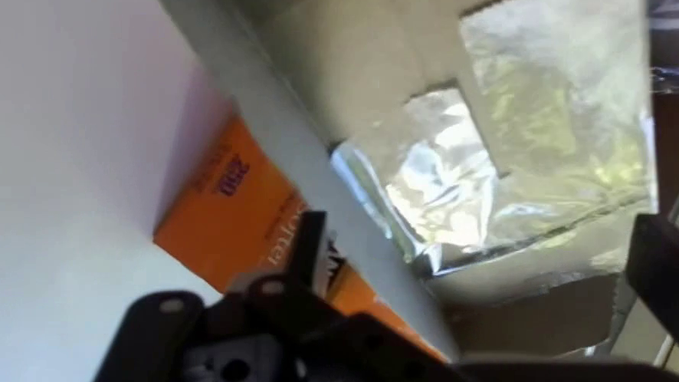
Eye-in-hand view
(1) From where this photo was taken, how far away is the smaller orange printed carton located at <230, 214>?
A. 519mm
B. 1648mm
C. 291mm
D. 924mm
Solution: C
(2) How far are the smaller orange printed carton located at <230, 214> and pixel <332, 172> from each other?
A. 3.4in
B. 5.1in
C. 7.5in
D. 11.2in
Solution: B
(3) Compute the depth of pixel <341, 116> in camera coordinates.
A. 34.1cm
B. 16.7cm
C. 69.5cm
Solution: B
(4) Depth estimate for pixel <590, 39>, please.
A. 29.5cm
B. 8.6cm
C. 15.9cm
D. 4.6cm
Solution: C
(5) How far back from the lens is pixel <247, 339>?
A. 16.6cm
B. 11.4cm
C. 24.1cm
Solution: B
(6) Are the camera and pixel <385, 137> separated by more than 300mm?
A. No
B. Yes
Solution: A
